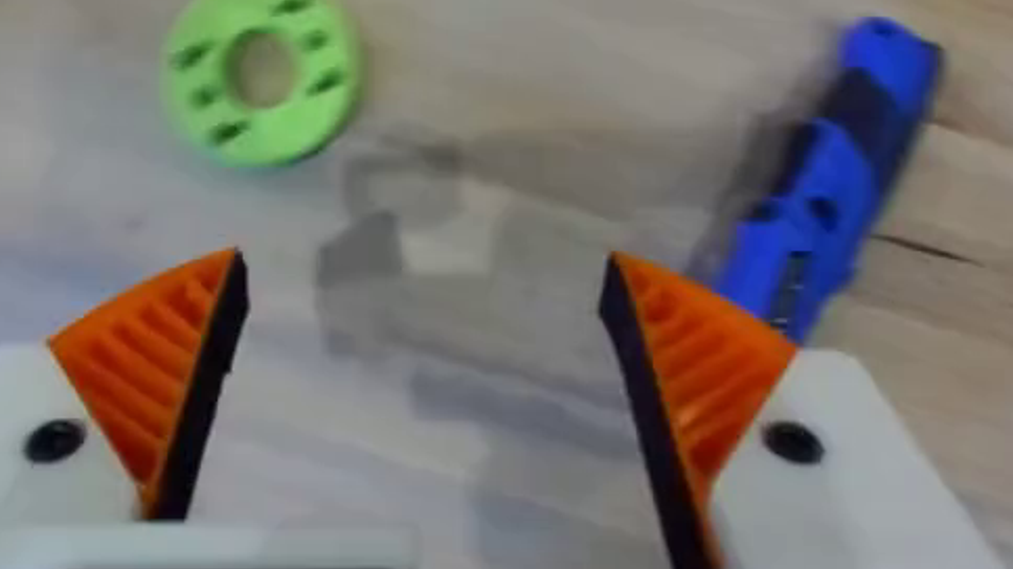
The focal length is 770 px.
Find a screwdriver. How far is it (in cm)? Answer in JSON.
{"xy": [821, 180], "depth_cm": 33.9}
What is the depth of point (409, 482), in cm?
39.2
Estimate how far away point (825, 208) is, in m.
0.342
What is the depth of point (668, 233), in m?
0.379
